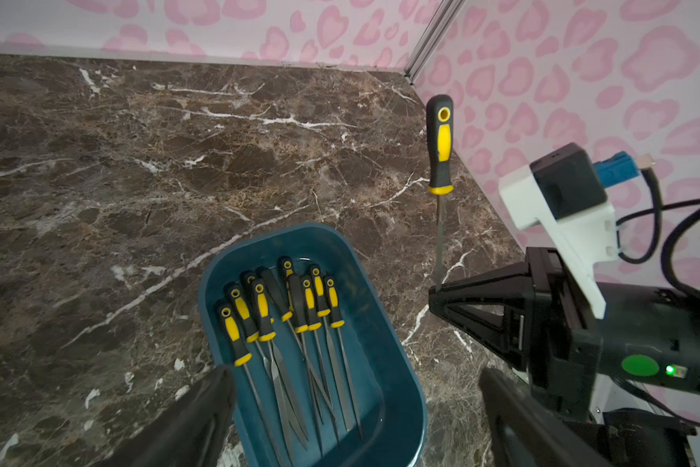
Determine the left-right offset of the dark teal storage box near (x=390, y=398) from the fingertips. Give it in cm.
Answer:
It comes to 4.1 cm to the right.
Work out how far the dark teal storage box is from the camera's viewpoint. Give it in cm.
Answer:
It's roughly 30.0 cm from the lens.
